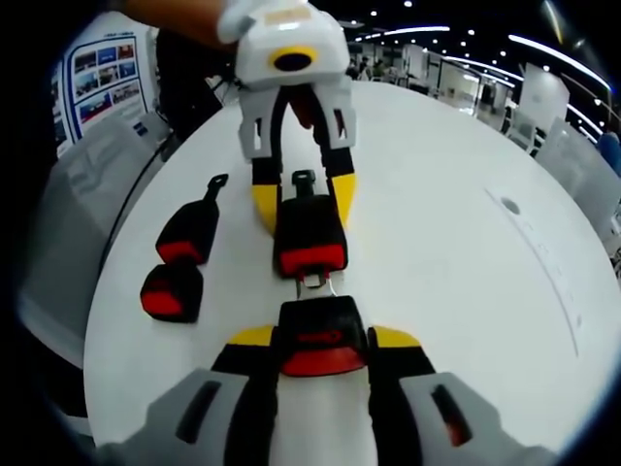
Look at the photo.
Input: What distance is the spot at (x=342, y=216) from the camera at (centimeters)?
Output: 17.2
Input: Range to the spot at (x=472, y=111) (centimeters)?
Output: 338.1
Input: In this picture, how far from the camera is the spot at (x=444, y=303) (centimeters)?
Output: 13.2
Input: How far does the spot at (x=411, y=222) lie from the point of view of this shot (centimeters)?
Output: 19.0
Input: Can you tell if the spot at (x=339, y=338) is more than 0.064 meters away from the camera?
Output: yes
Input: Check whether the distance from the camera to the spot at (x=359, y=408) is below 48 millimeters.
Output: no
